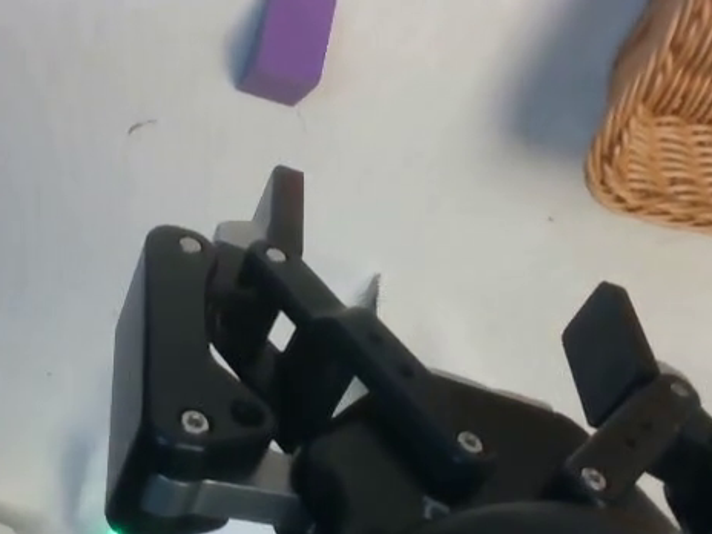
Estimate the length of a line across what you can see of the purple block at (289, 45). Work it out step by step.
Actual size ≈ 3.0 cm
Edges: (258, 35), (325, 58)
Size in the image = sqrt((325 - 258)^2 + (58 - 35)^2) = 71 px
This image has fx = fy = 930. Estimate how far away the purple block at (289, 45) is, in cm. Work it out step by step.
Distance = focal length * actual size / size in the image = 930 * 3.0 / 71 = 39.3 cm
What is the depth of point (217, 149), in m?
0.47
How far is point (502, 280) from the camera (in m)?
0.54
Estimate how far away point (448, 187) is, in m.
0.49
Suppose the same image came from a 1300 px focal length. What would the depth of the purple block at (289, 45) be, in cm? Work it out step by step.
Distance = focal length * actual size / size in the image = 1300 * 3.0 / 71 = 54.9 cm
